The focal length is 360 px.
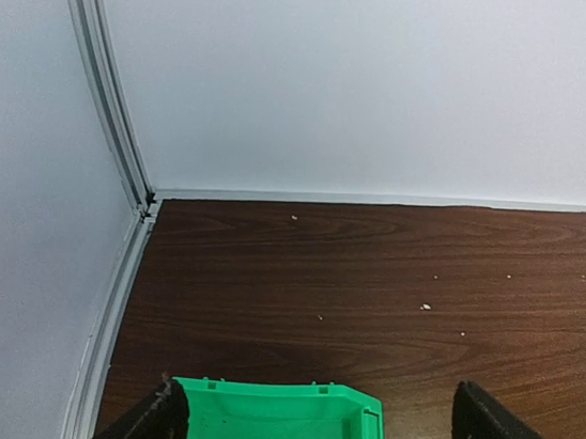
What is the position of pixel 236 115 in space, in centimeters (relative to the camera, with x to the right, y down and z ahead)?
(-7.5, -13.7, 46.0)

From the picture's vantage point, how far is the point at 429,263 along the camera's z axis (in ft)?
1.45

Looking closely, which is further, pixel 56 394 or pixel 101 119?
pixel 101 119

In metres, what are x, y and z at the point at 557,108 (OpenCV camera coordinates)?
(0.385, -0.164, 0.410)

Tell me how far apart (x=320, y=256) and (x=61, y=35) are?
413 mm

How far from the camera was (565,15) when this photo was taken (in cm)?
31.3

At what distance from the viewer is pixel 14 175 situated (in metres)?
0.27

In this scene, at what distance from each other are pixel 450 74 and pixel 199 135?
346mm

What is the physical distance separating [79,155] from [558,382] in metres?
0.63

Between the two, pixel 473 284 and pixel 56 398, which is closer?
pixel 56 398

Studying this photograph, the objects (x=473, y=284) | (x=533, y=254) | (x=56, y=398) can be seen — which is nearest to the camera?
(x=56, y=398)

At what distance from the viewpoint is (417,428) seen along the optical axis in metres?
0.30

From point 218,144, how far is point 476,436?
18.73 inches

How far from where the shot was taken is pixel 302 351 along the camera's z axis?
362 millimetres

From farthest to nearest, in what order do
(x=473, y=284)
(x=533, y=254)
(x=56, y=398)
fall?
(x=533, y=254) > (x=473, y=284) > (x=56, y=398)

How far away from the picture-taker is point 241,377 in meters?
0.34

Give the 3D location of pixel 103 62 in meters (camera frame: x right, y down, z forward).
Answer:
(-0.242, -0.196, 0.383)

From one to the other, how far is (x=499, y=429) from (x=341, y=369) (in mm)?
307

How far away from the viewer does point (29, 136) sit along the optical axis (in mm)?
288

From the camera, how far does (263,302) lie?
40.5 centimetres

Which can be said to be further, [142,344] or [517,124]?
[517,124]

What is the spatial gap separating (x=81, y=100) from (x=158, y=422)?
0.42 m

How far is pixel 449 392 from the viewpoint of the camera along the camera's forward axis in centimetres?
32.2
